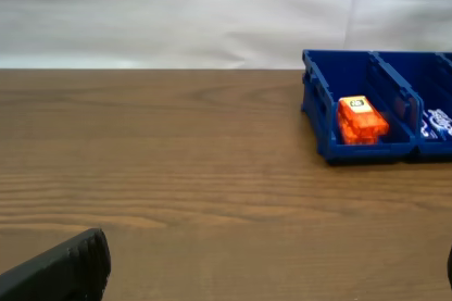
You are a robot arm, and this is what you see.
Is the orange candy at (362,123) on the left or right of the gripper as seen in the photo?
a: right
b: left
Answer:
a
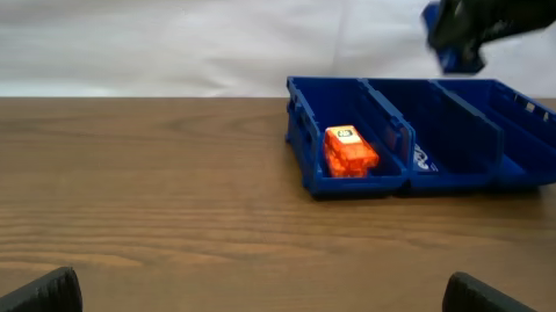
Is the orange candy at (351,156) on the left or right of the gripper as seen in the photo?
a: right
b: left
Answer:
a
